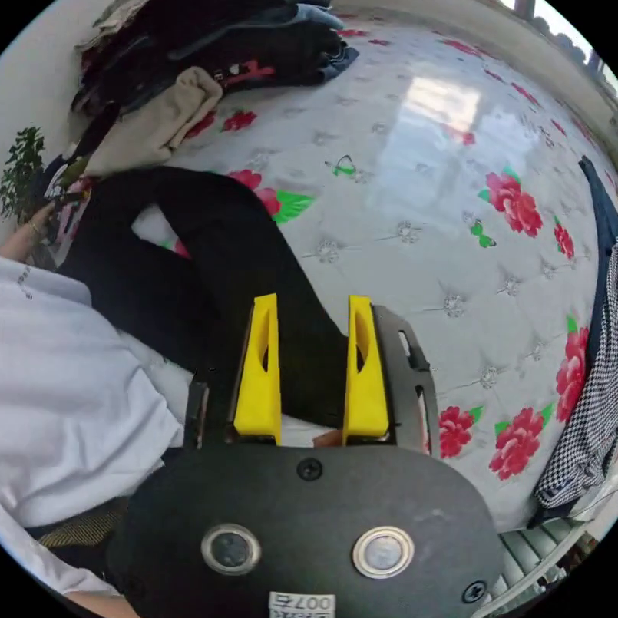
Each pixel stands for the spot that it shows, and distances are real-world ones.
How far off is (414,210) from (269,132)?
0.314 m

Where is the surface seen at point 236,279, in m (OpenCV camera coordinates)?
(-0.103, -0.042, 0.293)

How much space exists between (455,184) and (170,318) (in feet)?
1.679

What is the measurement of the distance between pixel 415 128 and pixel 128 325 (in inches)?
25.63

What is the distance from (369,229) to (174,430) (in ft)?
1.389

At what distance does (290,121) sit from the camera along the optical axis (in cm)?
33.1

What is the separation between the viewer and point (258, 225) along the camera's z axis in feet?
0.988

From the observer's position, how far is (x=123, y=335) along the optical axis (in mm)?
315

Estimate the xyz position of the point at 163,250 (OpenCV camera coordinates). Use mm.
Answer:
(-257, -102, 321)

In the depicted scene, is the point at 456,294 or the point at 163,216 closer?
the point at 456,294

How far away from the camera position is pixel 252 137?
0.338 metres

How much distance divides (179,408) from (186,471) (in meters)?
0.321

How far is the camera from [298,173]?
0.308 metres

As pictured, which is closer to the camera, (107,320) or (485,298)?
(485,298)

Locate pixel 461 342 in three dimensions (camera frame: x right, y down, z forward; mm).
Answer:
(204, 46, 244)

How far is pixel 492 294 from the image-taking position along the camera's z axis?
0.244 meters

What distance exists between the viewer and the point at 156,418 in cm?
26.5

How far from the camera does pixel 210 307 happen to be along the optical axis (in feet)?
0.967

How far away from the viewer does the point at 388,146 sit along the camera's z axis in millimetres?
294
